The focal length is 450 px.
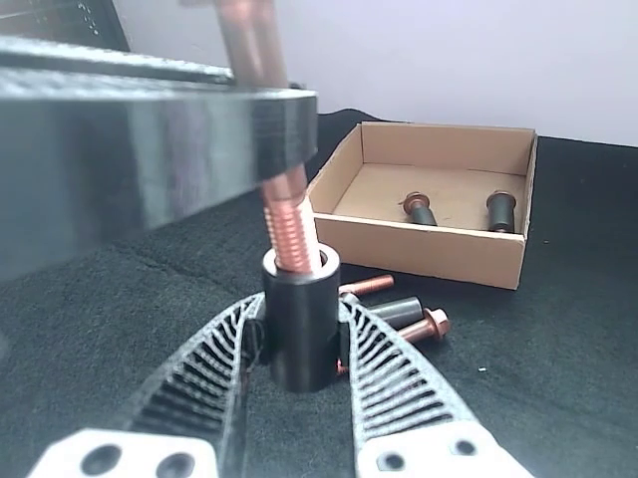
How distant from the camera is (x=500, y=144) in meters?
0.392

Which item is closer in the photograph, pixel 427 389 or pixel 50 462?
pixel 50 462

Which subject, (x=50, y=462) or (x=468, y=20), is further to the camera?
(x=468, y=20)

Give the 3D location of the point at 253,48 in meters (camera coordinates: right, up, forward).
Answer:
(-0.012, 0.036, 0.089)

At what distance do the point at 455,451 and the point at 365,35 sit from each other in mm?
478

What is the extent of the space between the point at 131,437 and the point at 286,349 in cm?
5.1

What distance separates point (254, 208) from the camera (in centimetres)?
42.0

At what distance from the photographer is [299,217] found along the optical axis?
0.108m

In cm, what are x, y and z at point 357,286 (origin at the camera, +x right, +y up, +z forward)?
(2.8, -3.7, 30.4)

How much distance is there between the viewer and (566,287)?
0.962 ft

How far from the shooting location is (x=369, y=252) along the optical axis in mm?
316

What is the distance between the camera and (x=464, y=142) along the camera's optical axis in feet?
1.324

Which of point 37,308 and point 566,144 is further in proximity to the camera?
point 566,144

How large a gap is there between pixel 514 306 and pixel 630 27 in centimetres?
25.8

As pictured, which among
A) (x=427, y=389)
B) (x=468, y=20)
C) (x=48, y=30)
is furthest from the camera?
(x=48, y=30)

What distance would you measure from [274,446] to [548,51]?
1.292ft

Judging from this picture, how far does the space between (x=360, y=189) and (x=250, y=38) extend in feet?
1.099

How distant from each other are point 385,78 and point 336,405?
37.3 centimetres

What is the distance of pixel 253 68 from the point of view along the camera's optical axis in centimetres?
9.1

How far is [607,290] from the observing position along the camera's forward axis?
28.6cm

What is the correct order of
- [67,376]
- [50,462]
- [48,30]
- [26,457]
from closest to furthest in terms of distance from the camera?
[50,462], [26,457], [67,376], [48,30]

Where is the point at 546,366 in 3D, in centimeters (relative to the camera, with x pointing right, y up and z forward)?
(12.6, -7.4, 24.9)

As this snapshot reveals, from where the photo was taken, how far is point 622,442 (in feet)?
0.686
